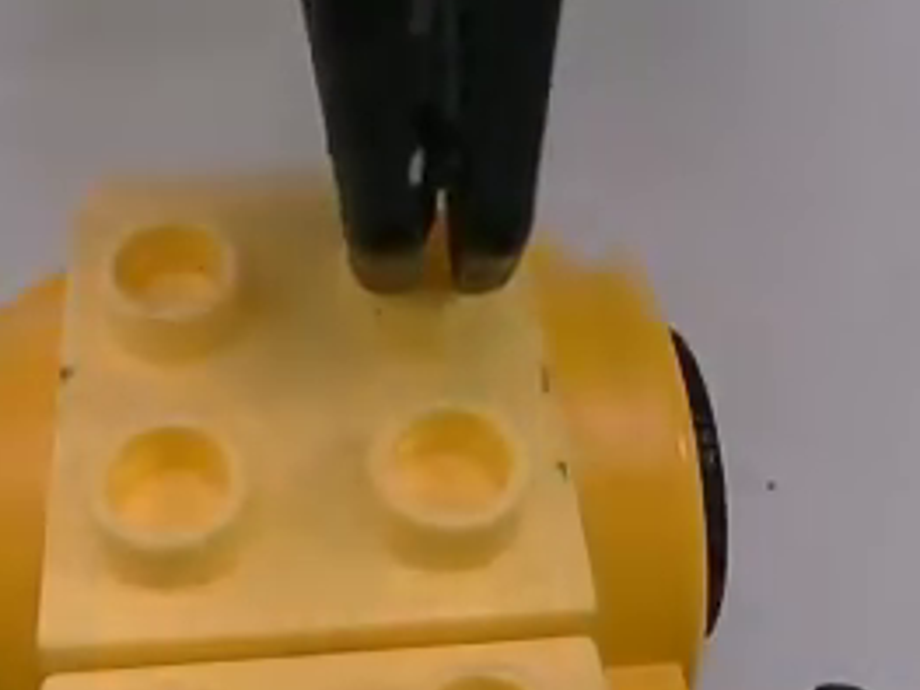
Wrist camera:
1. Tell me how wide the yellow block at <306, 460> is.
3cm
